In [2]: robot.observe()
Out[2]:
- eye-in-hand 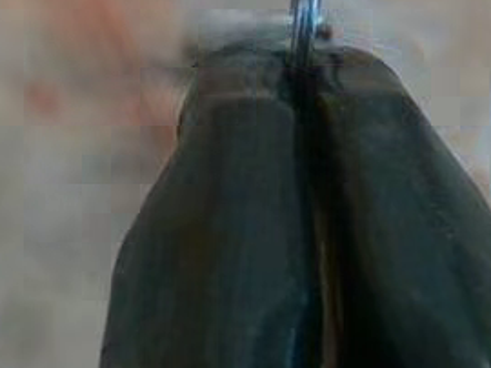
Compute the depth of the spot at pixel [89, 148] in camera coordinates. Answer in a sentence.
It's roughly 0.200m from the lens.
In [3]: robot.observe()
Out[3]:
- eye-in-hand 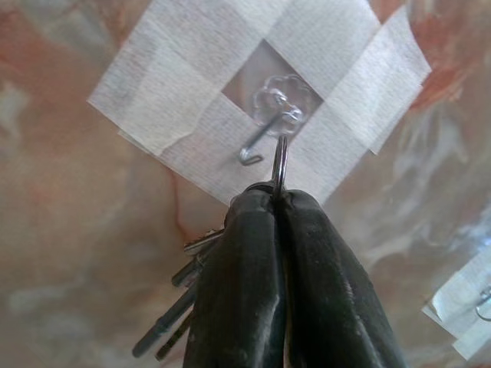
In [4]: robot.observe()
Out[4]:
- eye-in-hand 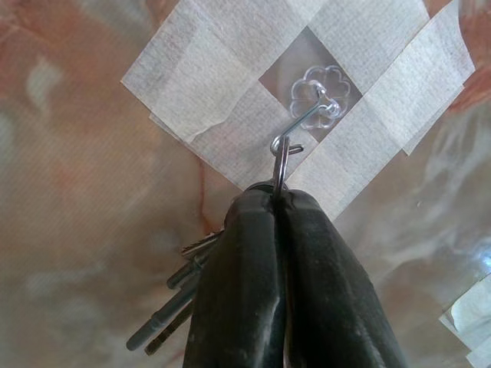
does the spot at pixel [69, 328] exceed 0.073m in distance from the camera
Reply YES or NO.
YES
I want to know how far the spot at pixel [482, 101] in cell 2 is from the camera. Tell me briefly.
About 0.189m.
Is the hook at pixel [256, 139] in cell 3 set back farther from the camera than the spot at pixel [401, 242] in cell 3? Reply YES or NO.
NO
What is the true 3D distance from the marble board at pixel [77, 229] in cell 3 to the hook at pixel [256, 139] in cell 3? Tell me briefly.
About 0.076m apart.
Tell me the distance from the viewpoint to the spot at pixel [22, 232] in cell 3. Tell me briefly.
About 0.109m from the camera.
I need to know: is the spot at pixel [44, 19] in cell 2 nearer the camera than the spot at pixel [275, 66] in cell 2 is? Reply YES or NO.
NO
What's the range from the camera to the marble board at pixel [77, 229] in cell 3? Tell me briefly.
Depth: 0.115m.
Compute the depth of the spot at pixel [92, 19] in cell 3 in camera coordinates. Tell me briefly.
Looks like 0.096m.
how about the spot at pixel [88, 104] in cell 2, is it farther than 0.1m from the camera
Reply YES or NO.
YES
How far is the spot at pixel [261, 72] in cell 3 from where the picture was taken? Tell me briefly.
Somewhere near 0.117m.
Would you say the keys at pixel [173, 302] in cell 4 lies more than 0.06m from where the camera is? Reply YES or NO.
YES
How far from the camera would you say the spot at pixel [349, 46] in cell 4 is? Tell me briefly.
Somewhere near 0.114m.
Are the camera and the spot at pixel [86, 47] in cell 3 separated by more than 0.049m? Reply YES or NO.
YES
